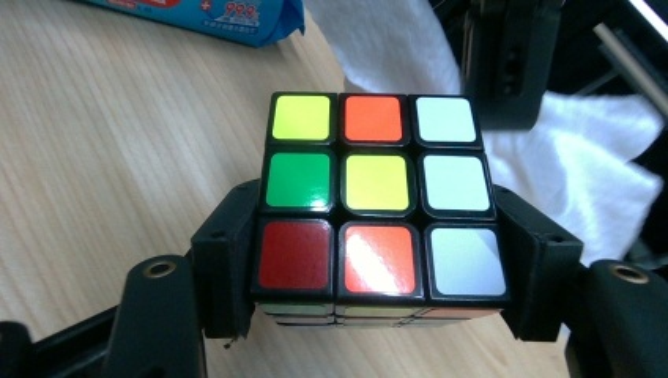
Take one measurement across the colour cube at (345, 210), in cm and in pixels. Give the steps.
Actual size ≈ 4.9 cm
Endpoints: (259, 210), (493, 210)
Size in pixels = 493 - 259 = 234 px
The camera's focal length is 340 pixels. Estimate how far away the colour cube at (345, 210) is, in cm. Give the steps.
Depth = focal length × actual size / size in pixels = 340 × 4.9 / 234 = 7.1 cm
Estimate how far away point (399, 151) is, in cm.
7.8
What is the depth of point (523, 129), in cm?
11.7
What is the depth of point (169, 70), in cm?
19.0
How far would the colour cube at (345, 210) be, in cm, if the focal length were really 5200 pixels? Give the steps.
Depth = focal length × actual size / size in pixels = 5200 × 4.9 / 234 = 108.9 cm
